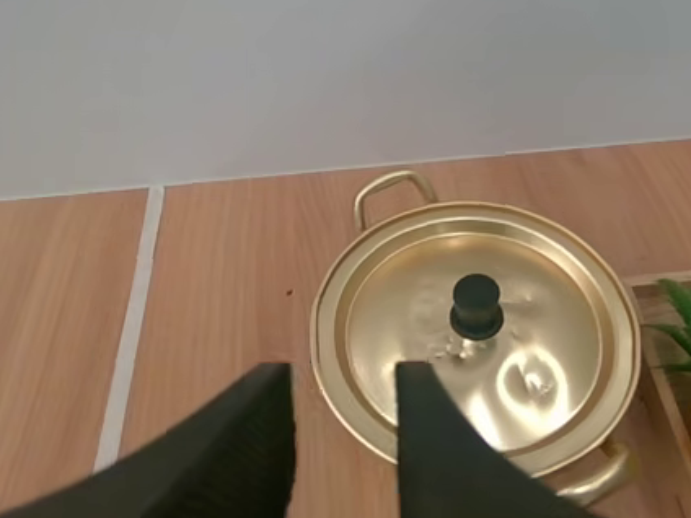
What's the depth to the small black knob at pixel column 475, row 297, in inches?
12.1 in.

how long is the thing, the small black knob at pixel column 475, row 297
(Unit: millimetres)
33 mm.

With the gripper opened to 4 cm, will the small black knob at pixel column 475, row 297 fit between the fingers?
Yes.

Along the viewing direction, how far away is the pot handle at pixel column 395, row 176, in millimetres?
377 mm.

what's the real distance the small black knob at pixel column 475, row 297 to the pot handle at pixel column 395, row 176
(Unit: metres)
0.103 m.

